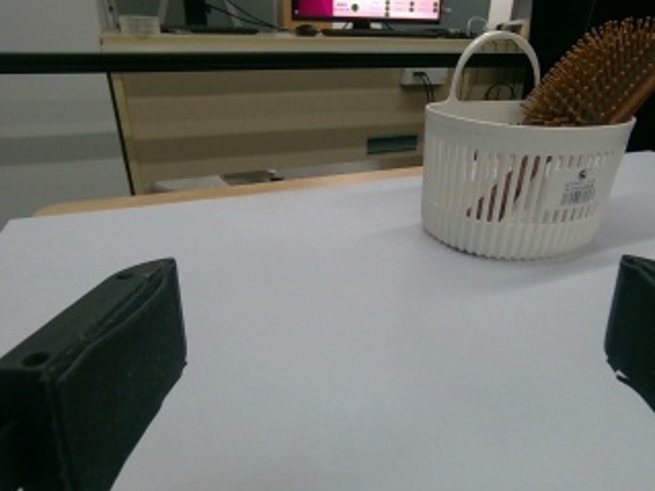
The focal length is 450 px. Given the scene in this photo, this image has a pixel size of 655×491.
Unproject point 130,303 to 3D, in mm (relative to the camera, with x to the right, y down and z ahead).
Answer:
(-33, 10, 76)

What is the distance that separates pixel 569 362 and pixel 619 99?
0.723 feet

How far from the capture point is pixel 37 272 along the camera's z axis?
1.047 ft

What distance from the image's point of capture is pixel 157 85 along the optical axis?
4.295 ft

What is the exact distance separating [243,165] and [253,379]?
1.35 m

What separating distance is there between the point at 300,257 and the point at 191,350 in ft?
0.39

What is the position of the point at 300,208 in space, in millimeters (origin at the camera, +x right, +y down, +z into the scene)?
(-25, -35, 431)

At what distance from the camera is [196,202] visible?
44.4 centimetres

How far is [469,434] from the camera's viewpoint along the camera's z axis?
19.0 centimetres

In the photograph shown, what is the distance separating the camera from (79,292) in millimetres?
295

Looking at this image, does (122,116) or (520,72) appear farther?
(520,72)

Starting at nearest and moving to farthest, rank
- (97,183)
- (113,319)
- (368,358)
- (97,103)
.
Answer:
(113,319) < (368,358) < (97,103) < (97,183)

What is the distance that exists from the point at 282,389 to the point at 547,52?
140.2 centimetres

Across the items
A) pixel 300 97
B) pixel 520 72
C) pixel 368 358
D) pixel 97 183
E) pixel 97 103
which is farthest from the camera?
pixel 520 72

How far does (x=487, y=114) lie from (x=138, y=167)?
1247 mm

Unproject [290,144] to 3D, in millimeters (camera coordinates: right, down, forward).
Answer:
(-125, -344, 1535)

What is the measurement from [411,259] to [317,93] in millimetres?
1263

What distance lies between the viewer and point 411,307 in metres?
0.28

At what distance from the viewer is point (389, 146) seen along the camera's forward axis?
5.476 ft

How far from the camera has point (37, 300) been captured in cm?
28.6

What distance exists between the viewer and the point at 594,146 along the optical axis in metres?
0.29

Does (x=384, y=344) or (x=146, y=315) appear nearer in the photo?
(x=146, y=315)

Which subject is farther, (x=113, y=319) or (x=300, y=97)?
(x=300, y=97)
